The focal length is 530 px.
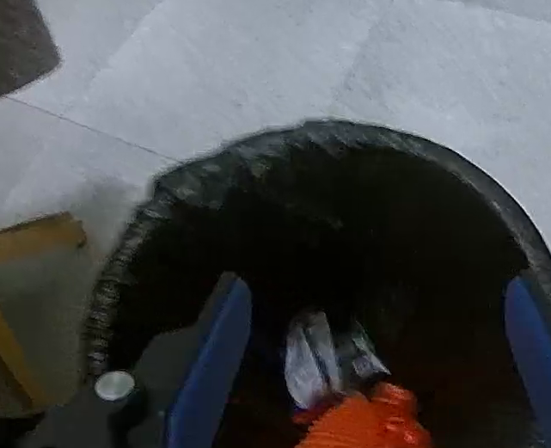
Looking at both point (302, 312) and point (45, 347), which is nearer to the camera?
point (302, 312)

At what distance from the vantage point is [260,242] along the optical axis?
438 mm

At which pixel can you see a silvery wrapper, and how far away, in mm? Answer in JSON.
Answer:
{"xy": [326, 349], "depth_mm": 484}

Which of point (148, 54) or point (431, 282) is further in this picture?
point (148, 54)

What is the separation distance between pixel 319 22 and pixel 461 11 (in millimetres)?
257

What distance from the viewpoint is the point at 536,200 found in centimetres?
63.3

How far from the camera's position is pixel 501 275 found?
1.131 feet

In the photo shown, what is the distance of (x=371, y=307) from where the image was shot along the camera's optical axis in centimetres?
48.9

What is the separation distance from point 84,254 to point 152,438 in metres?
0.757

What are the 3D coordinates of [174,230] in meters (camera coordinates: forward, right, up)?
(0.405, -0.079, -0.006)

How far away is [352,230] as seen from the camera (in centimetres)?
44.2

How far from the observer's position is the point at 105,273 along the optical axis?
39.2cm

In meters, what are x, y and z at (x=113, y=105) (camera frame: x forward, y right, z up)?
(0.917, -0.302, 0.206)

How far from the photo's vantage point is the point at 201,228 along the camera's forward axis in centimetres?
41.1

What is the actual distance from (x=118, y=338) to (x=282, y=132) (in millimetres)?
202

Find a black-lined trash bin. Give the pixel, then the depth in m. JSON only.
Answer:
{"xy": [326, 134], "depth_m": 0.393}

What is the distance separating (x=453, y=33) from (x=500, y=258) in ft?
1.964

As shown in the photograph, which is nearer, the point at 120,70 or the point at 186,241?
the point at 186,241

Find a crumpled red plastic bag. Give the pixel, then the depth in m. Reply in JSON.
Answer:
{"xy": [369, 431], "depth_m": 0.442}

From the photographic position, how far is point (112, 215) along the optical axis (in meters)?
0.798
